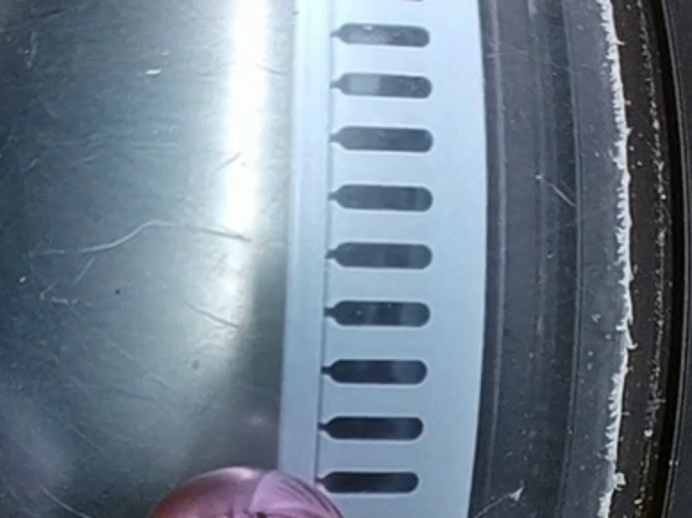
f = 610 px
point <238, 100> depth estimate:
11.2 centimeters
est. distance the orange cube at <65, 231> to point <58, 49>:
not in this picture
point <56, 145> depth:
10.8 centimeters
